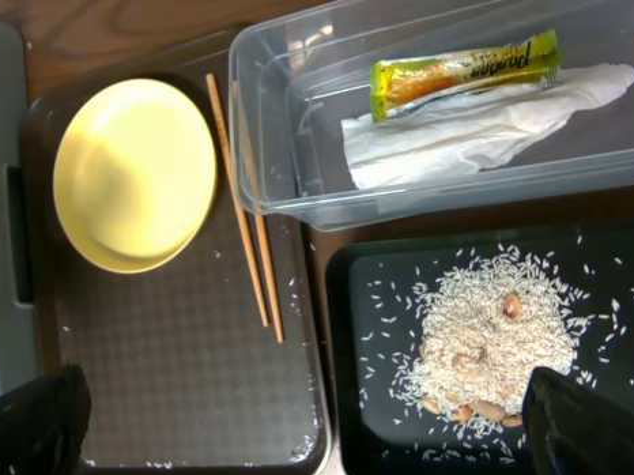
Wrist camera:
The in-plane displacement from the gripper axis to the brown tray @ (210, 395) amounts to 8.5 centimeters left and 22.5 centimeters down.
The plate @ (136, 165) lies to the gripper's left.
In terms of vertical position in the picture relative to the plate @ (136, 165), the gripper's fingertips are further down.
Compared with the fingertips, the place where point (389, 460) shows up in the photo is lower.
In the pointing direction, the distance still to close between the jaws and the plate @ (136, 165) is 35.7 centimeters.
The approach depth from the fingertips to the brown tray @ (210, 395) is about 23.9 centimeters.
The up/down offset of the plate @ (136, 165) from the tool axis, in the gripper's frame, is 4.0 centimeters down.
